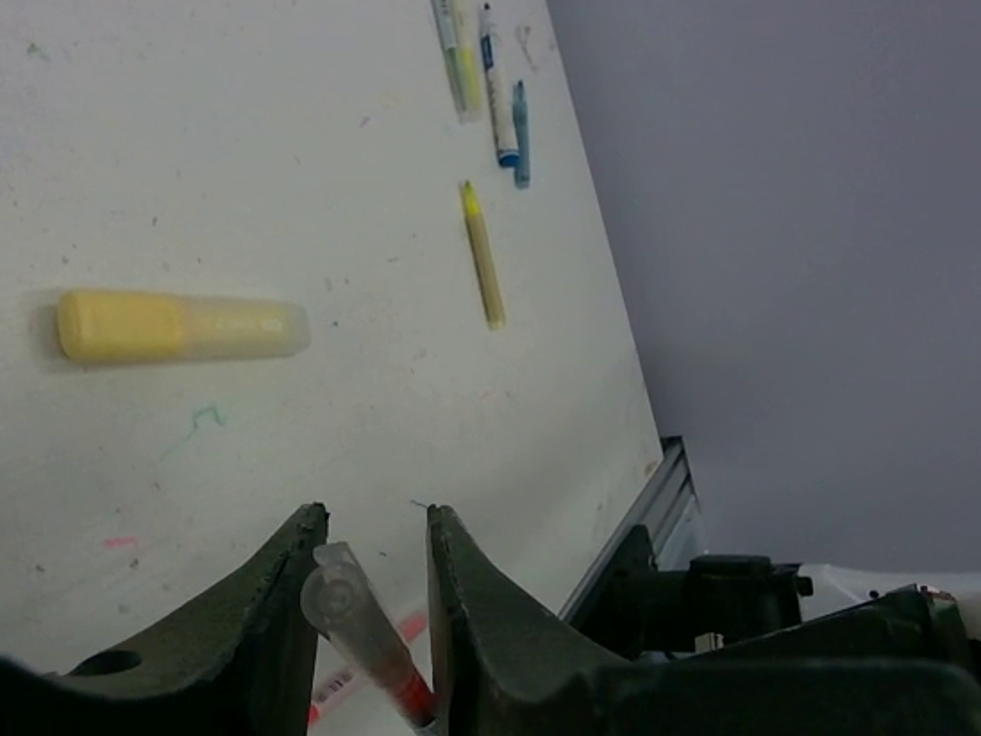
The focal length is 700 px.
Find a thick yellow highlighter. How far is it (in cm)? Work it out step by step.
Position in the image: (183, 327)
Edges: (182, 295), (182, 361)
Apparent span = 361 - 295 = 66 px
Real span ≈ 2.5 cm
Depth = focal length × real span / apparent span = 700 × 2.5 / 66 = 26.5 cm
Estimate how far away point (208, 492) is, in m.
0.280
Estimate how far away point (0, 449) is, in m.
0.219
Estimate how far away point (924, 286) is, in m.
0.643
